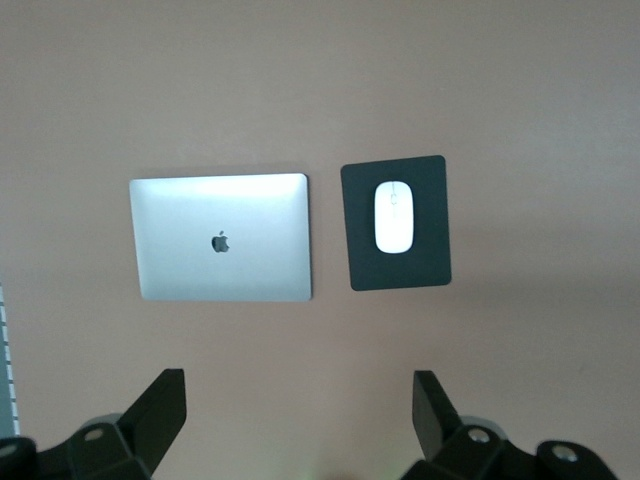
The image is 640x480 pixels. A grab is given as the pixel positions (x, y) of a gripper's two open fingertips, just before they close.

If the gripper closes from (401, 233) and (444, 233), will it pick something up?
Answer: No

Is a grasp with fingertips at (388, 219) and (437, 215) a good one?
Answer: No

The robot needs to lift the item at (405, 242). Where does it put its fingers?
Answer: [[368, 216], [417, 215]]

